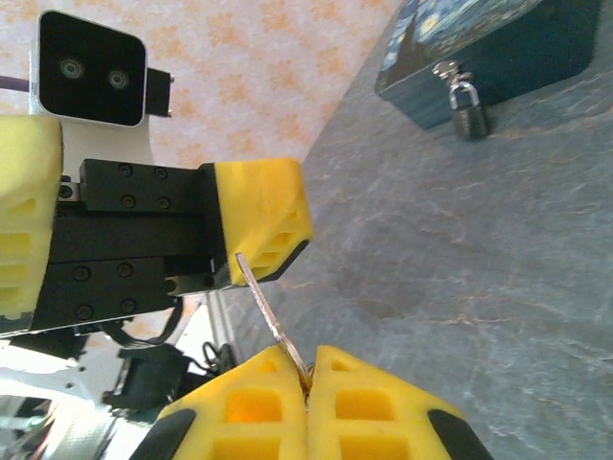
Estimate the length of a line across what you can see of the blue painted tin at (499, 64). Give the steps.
True size ≈ 18.3 cm
Endpoints: (381, 64), (588, 64)
Size in the image = 588 - 381 = 207 px
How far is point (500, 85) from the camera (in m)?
0.32
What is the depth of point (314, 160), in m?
0.63
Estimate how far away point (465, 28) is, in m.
0.31
